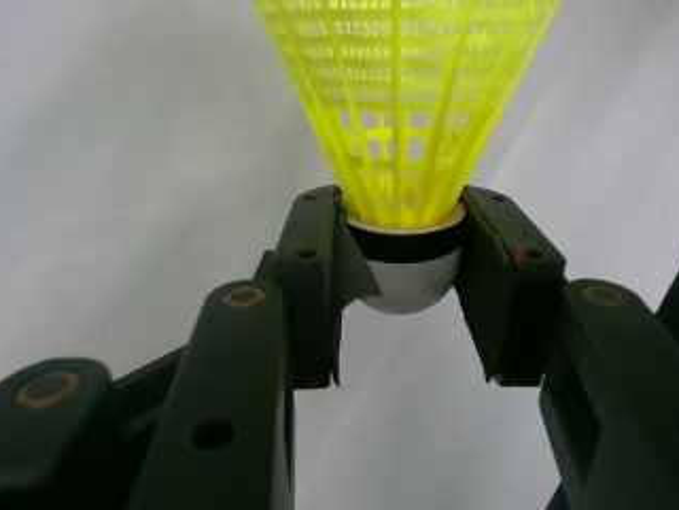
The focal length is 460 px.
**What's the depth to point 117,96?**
That's 5.3 inches.

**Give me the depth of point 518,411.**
It's roughly 6.7 inches from the lens.

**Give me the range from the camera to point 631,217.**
It's roughly 6.7 inches from the lens.

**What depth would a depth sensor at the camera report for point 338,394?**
I'd say 6.2 inches.

